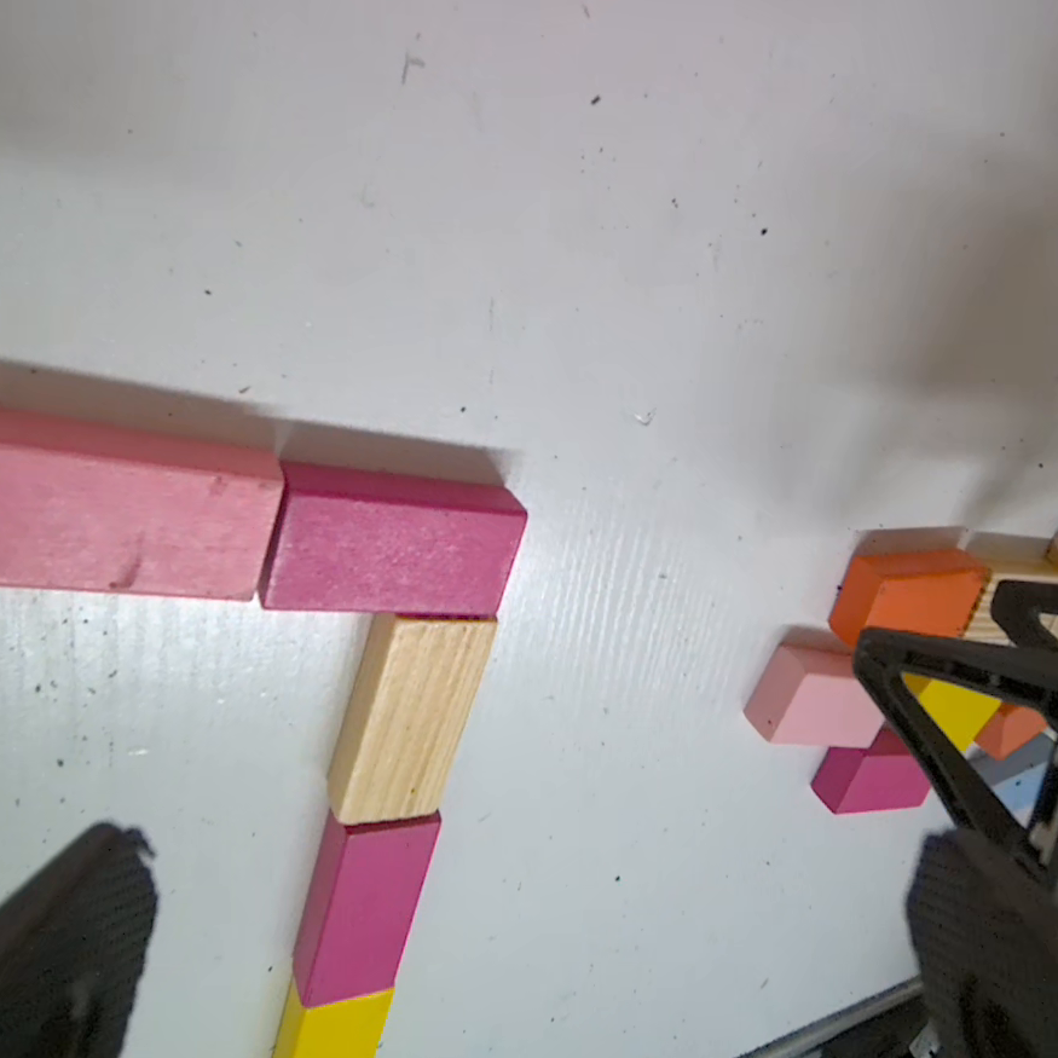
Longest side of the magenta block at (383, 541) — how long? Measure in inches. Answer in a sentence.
I'd guess 2.3 inches.
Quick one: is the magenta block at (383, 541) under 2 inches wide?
Yes
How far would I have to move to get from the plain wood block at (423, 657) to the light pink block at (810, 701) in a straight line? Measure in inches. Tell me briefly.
Around 6.2 inches.
